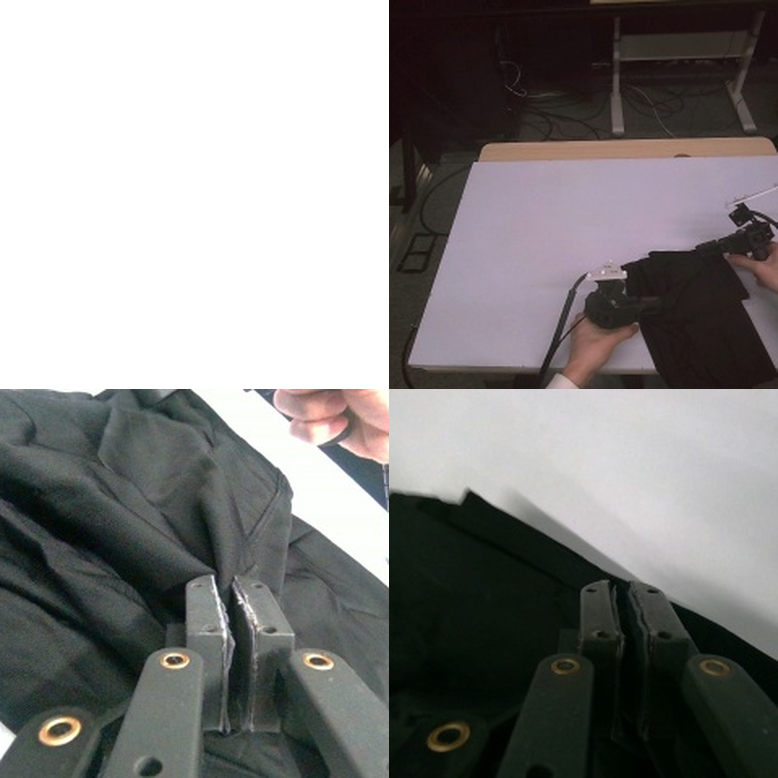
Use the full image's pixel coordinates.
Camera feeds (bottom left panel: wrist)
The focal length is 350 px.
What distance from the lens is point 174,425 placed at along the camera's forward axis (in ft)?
0.596

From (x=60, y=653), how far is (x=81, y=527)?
0.043m

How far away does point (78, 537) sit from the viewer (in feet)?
0.375

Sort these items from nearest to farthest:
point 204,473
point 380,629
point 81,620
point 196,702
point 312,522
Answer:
point 196,702 < point 81,620 < point 204,473 < point 380,629 < point 312,522

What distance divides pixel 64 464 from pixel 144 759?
0.347 ft

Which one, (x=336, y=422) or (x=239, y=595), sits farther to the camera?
(x=336, y=422)

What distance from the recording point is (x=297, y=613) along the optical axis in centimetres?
18.7

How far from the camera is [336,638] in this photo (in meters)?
0.191

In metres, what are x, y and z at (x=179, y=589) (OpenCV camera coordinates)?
(-0.005, 0.002, 0.118)

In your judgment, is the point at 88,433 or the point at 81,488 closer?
the point at 81,488

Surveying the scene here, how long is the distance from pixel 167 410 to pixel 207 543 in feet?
0.285

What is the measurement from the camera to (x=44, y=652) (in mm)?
86

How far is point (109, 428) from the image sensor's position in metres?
0.171

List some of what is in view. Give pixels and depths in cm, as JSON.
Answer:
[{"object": "black garment", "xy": [51, 551], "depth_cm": 10.3}]

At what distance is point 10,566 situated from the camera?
0.094m

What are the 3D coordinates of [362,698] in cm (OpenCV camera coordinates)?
(2.9, 2.0, 6.1)

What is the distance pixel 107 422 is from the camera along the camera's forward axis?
0.174 m

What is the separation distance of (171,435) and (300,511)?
0.133 meters
